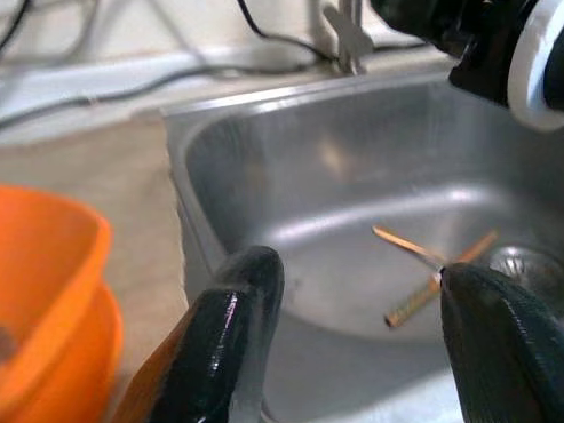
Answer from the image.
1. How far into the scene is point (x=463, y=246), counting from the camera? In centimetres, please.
Approx. 57.5 centimetres.
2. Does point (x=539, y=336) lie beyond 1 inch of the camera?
Yes.
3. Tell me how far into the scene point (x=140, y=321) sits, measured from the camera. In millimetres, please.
Approx. 230 millimetres.
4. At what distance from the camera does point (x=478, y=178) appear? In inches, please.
Approx. 24.9 inches.
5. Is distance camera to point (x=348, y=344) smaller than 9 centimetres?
No.
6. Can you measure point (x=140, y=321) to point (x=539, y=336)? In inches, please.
Approx. 7.9 inches.
